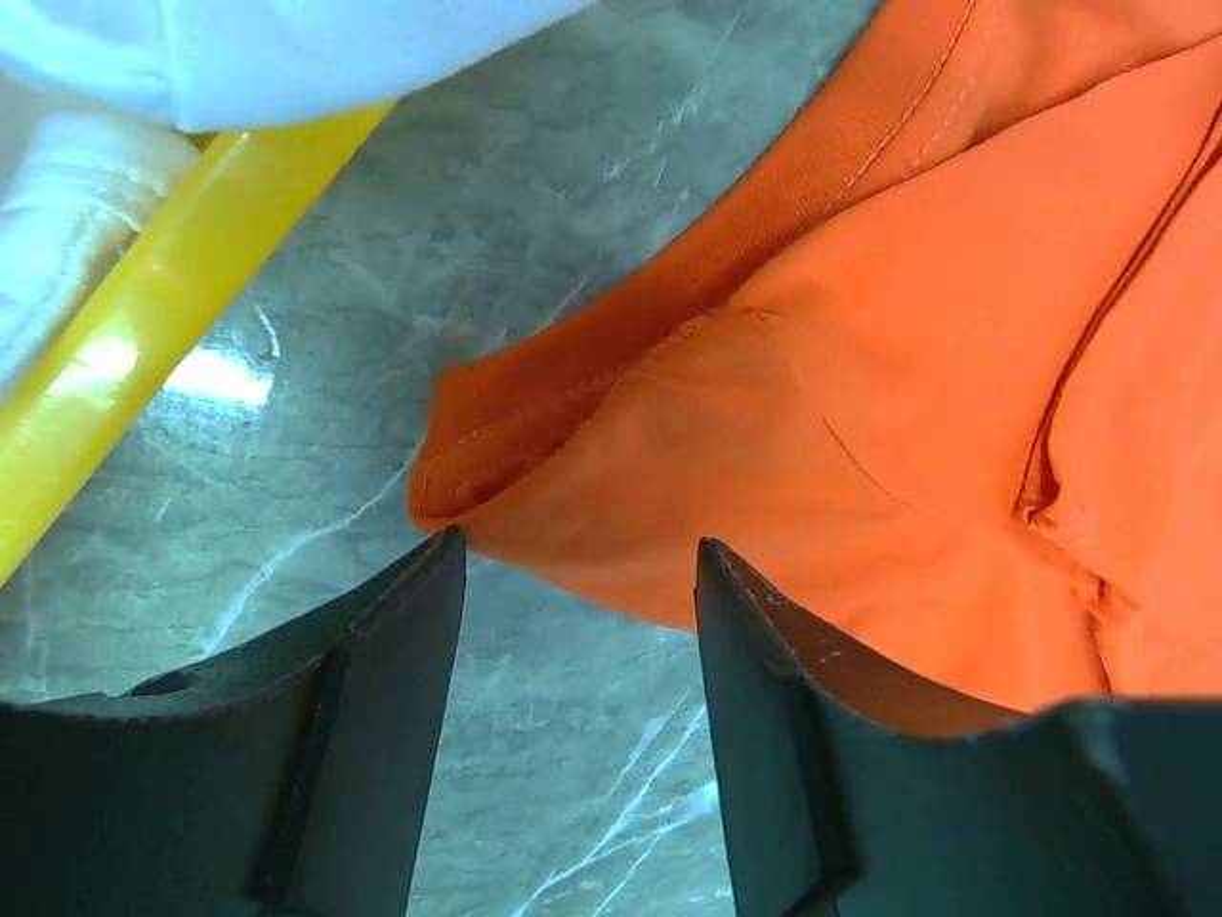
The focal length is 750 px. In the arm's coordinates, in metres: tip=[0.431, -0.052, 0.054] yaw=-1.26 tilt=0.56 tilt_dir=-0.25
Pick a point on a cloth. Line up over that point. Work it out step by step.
Cloth: pixel (919, 373)
Going straight down, the gripper lands at: (548, 498)
Gap right in the picture ≈ 0.099 m
Gap up in the picture ≈ 0.021 m
Picture right, in the arm's axes = (cos(yaw), sin(yaw)) = (cos(-1.26), sin(-1.26)) = (0.306, -0.952)
Picture up, in the arm's axes = (-sin(yaw), cos(yaw)) = (0.952, 0.306)
Move = gap right × picture right + gap up × picture up = 0.099 × (0.306, -0.952) + 0.021 × (0.952, 0.306) = (0.050, -0.088) m
New position = tip + move = (0.431, -0.052) + (0.050, -0.088) = (0.481, -0.140) m
Length of the move = √(0.050² + (-0.088)²) = 0.101 m
Lined up to begin with (within 0.02 m)? 0.101 ≥ 0.02, so no
